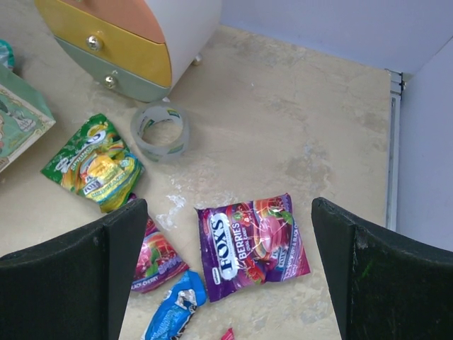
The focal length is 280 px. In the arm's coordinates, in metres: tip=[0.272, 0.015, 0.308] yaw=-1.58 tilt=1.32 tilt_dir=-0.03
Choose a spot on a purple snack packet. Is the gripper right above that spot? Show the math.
Purple snack packet: pixel (250, 241)
Spot straight below the gripper: (217, 263)
Gap right in the picture ~ 0.047 m
Gap up in the picture ~ 0.028 m
Picture right, in the arm's axes = (cos(yaw), sin(yaw)) = (cos(-1.58), sin(-1.58)) = (-0.009, -1.000)
Picture up, in the arm's axes = (-sin(yaw), cos(yaw)) = (1.000, -0.009)
Move = gap right * picture right + gap up * picture up = 0.047 * (-0.009, -1.000) + 0.028 * (1.000, -0.009) = (0.028, -0.047) m
Target = tip + move = (0.272, 0.015) + (0.028, -0.047) = (0.300, -0.032) m
Distance to move = sqrt(0.028**2 + (-0.047)**2) = 0.055 m
Lined up (within 0.02 m)? 0.055 >= 0.02, so no
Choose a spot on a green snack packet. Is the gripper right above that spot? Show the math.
Green snack packet: pixel (96, 166)
Spot straight below the gripper: (217, 263)
Gap right in the picture ~ -0.183 m
Gap up in the picture ~ 0.131 m
Picture right, in the arm's axes = (cos(yaw), sin(yaw)) = (cos(-1.58), sin(-1.58)) = (-0.009, -1.000)
Picture up, in the arm's axes = (-sin(yaw), cos(yaw)) = (1.000, -0.009)
Move = gap right * picture right + gap up * picture up = -0.183 * (-0.009, -1.000) + 0.131 * (1.000, -0.009) = (0.133, 0.182) m
Target = tip + move = (0.272, 0.015) + (0.133, 0.182) = (0.405, 0.197) m
Distance to move = sqrt(0.133**2 + 0.182**2) = 0.225 m
Lined up (within 0.02 m)? 0.225 >= 0.02, so no
